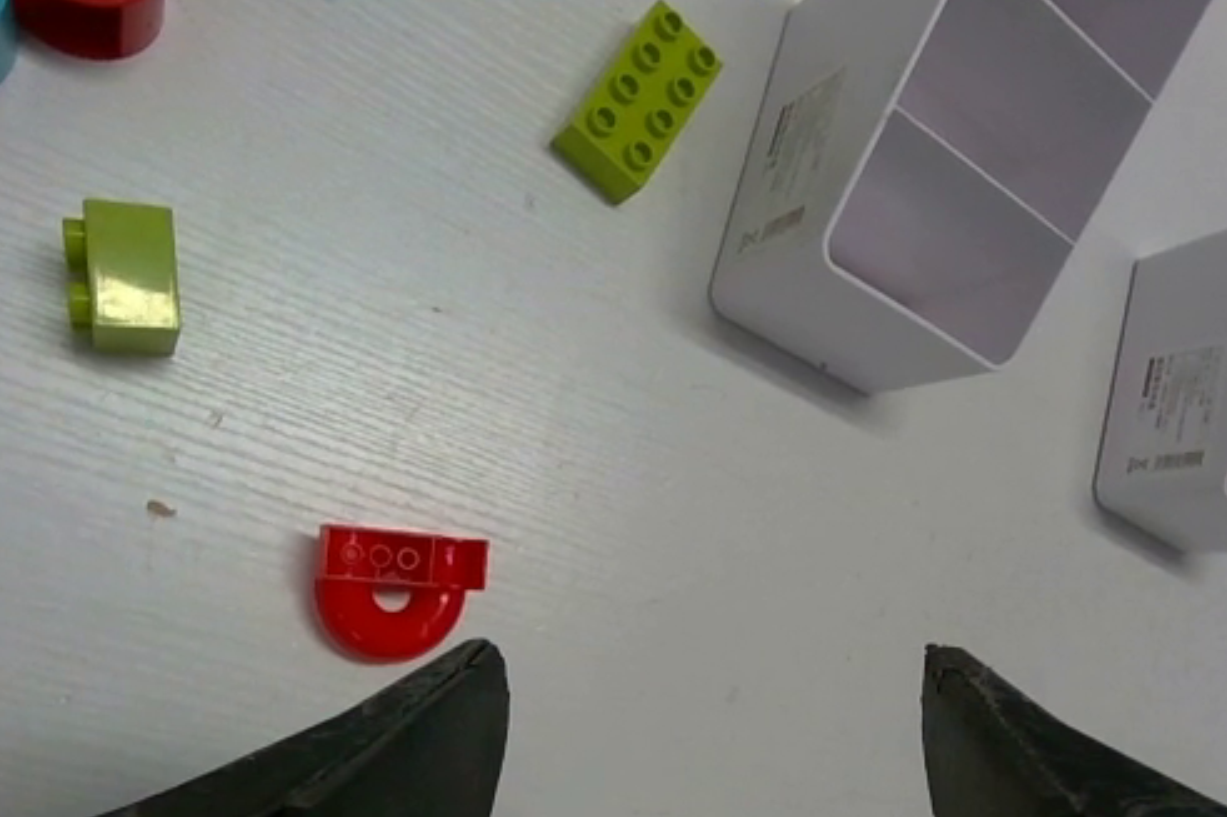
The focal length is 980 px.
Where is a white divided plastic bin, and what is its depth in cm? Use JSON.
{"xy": [960, 96], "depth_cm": 36.2}
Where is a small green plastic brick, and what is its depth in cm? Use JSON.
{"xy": [660, 73], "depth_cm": 34.2}
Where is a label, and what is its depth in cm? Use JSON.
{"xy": [800, 133], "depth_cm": 34.8}
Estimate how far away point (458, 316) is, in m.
0.319
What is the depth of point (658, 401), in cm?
36.0
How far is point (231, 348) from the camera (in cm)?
28.2
